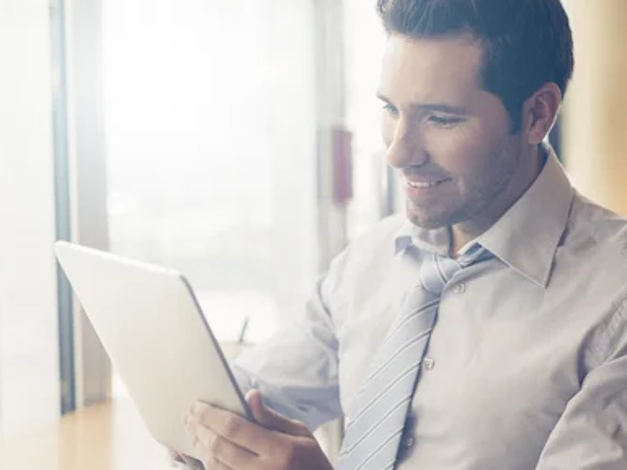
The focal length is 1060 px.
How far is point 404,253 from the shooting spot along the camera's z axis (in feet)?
5.75

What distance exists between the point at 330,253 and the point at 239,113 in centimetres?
65

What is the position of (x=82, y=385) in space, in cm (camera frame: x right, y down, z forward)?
(-50, 33, 233)

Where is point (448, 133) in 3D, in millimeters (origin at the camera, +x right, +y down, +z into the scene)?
(196, -149, 1543)

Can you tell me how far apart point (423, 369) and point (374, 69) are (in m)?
3.27

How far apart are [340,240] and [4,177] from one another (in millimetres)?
1786

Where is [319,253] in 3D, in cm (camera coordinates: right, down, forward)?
(2, 7, 377)

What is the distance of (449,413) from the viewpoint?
1.53m

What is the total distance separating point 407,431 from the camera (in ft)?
5.17

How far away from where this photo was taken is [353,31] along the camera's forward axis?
4289 millimetres

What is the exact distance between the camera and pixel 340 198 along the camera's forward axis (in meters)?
3.78

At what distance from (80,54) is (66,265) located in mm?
957

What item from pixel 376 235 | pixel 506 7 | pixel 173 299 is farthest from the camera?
pixel 376 235

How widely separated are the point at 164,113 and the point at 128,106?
0.91ft

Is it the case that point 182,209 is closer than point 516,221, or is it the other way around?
point 516,221

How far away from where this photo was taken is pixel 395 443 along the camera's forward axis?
1559 mm

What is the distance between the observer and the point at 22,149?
2297 millimetres

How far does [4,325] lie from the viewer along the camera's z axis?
2326 millimetres

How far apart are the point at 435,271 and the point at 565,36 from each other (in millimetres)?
411

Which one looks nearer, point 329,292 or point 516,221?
point 516,221

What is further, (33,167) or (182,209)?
(182,209)

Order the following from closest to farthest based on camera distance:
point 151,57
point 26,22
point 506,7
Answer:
point 506,7, point 26,22, point 151,57

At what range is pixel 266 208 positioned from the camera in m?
3.79
